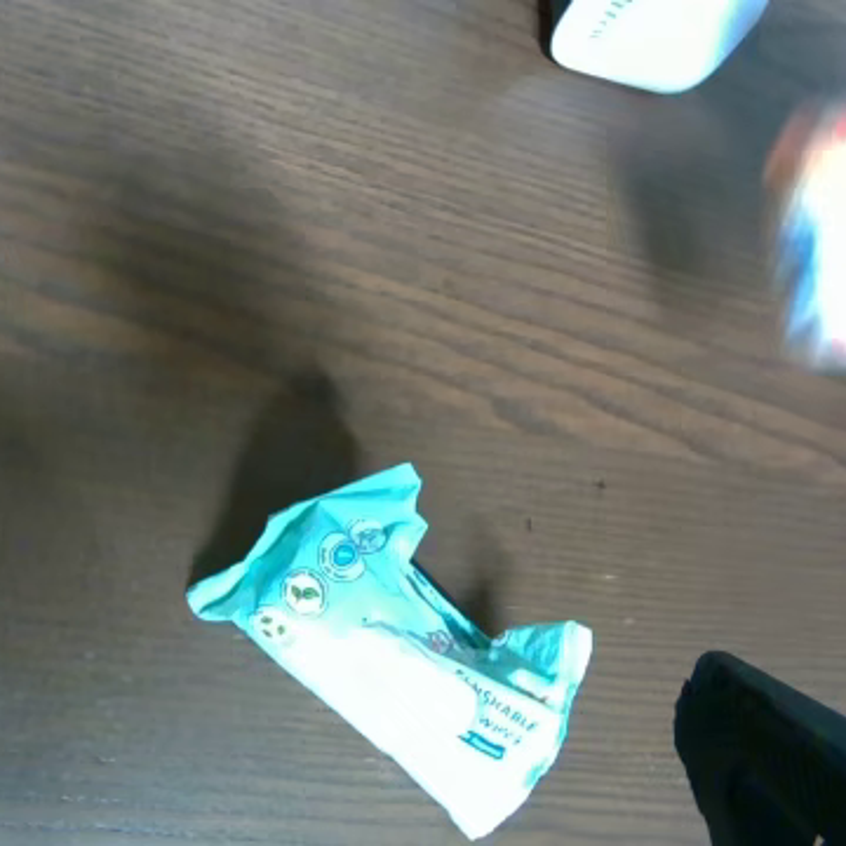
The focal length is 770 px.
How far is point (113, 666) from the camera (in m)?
0.228
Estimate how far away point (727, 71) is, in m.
0.395
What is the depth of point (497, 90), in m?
0.340
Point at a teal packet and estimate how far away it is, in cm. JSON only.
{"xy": [454, 696], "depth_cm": 21.1}
